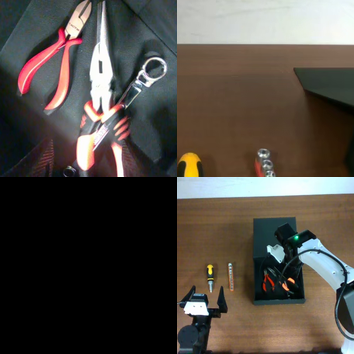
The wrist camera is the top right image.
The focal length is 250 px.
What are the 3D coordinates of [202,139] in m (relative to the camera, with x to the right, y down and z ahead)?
(-0.085, 0.069, 0.338)

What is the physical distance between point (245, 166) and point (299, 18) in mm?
413

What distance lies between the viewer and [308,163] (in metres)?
0.325

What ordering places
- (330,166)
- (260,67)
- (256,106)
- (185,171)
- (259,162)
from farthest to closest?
1. (260,67)
2. (256,106)
3. (330,166)
4. (259,162)
5. (185,171)

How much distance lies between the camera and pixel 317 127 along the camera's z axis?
0.385 metres

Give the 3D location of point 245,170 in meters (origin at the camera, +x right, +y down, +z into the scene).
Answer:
(-0.025, 0.097, 0.304)

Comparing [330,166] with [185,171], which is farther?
[330,166]

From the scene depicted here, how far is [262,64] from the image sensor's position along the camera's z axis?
53.9 centimetres

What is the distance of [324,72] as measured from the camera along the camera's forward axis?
1.748 ft

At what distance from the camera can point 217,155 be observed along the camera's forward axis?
0.318m

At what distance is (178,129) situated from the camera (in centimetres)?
34.9

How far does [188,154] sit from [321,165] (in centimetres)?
16.3

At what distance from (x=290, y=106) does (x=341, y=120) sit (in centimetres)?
8.0

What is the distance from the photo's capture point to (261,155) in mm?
297

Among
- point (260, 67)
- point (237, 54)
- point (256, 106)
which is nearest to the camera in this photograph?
point (256, 106)

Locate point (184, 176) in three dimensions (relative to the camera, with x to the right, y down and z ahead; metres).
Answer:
(-0.082, 0.089, 0.251)

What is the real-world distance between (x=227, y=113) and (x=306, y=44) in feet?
1.126

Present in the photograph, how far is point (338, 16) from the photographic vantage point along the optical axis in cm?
62.6

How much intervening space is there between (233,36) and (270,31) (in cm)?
9.2

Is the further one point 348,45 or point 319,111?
point 348,45

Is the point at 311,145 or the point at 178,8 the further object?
the point at 178,8

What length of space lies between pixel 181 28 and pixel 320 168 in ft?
1.419

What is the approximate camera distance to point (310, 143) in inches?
13.97
